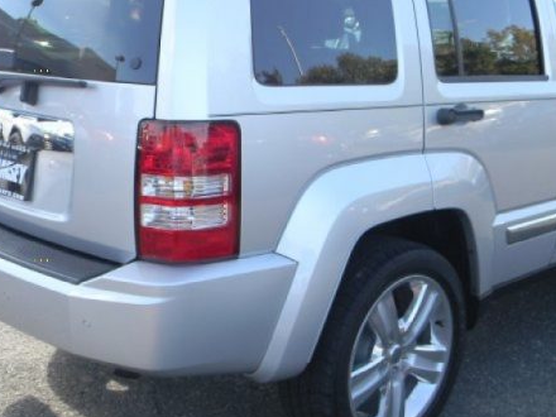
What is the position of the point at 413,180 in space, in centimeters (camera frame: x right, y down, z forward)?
(47, -10, 269)

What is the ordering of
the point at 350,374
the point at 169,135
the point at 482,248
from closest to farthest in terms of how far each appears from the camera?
the point at 169,135 < the point at 350,374 < the point at 482,248

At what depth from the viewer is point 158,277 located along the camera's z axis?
2.20 m

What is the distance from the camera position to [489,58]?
3148 mm

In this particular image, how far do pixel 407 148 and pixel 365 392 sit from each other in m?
0.87

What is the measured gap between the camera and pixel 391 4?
273cm

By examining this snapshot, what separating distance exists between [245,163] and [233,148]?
61 millimetres

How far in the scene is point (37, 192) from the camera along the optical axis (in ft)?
8.45

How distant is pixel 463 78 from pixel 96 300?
1632 millimetres

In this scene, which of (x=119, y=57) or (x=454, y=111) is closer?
(x=119, y=57)

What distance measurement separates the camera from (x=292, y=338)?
94.3 inches

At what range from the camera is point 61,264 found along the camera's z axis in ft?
7.92

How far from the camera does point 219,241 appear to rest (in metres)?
2.26

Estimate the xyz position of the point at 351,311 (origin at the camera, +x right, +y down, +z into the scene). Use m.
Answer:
(0.24, 0.34, 2.55)

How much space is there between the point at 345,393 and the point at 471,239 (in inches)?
33.6

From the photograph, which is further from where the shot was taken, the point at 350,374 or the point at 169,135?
the point at 350,374

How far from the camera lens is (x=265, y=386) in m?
3.38

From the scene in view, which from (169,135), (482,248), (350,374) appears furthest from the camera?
(482,248)

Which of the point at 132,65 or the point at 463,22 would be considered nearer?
the point at 132,65

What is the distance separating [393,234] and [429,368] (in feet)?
1.75

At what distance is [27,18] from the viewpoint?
2.65 m

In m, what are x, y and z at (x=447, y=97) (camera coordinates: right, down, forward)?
(0.64, -0.41, 2.88)

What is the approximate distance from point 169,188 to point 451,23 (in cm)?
141
